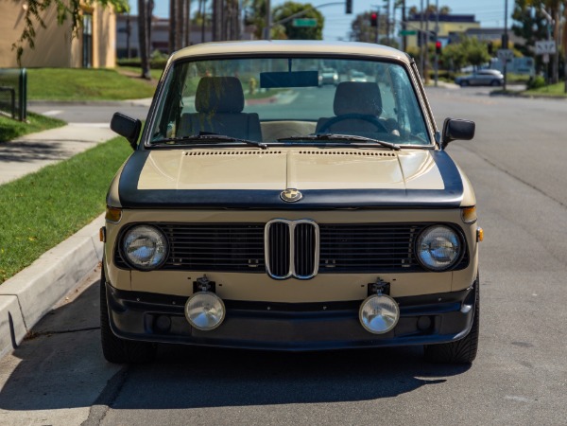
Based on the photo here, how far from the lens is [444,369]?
5.83 m

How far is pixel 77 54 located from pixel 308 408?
5001cm

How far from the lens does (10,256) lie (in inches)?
304

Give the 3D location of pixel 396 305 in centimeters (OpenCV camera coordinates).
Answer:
(56, 46, 532)

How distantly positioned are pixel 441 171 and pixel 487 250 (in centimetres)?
400

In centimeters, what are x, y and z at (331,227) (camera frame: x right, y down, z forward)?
(24, 7, 536)

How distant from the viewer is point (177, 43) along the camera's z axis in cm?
4525

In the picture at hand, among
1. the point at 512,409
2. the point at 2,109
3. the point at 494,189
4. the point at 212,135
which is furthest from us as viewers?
the point at 2,109

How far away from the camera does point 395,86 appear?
6871 mm

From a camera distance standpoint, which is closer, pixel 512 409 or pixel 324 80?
pixel 512 409

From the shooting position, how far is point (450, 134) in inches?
262

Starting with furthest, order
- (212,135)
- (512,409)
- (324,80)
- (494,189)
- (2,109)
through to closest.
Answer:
(2,109)
(494,189)
(324,80)
(212,135)
(512,409)

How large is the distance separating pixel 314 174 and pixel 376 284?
70 cm

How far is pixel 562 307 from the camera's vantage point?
7422 millimetres

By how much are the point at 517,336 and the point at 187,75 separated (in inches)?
105

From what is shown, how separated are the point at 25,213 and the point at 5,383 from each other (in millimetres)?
4332

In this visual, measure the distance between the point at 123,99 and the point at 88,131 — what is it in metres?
15.4

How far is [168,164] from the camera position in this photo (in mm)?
5961

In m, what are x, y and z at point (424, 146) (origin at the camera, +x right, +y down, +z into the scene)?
(0.84, -0.40, 6.38)

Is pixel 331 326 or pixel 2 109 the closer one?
pixel 331 326

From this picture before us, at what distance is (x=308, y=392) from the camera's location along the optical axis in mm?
5406

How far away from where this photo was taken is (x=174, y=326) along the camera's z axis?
215 inches

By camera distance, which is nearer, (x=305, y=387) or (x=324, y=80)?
(x=305, y=387)
